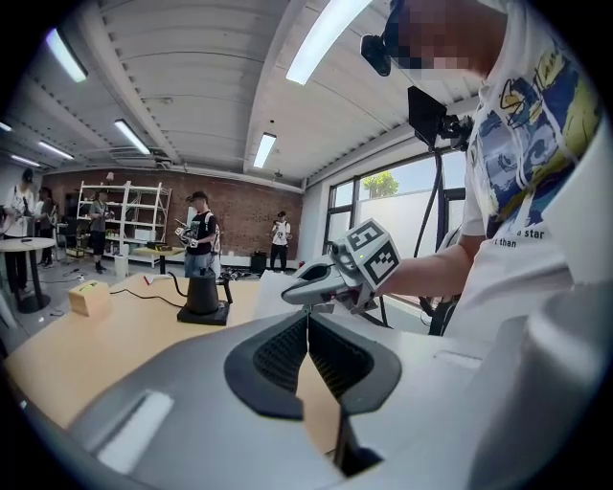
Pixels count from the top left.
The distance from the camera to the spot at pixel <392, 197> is 7 ft.
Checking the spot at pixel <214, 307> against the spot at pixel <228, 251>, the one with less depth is the spot at pixel <214, 307>.
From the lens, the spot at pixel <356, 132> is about 6 ft away.
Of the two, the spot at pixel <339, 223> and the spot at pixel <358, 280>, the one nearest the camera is the spot at pixel <358, 280>.
